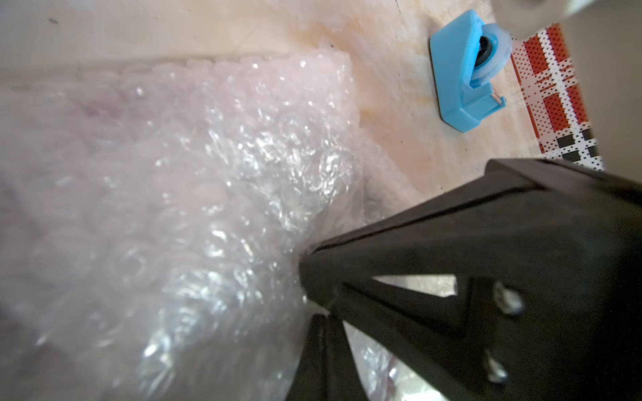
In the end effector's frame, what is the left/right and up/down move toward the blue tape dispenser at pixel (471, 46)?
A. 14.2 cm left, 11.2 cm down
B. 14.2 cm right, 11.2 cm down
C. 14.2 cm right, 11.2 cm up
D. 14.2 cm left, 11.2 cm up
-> C
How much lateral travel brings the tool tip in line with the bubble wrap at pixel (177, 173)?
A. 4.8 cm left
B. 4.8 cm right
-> A
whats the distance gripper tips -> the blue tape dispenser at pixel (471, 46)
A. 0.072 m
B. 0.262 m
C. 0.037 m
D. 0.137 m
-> B
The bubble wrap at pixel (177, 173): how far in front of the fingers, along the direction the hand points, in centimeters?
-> 0.8 cm.
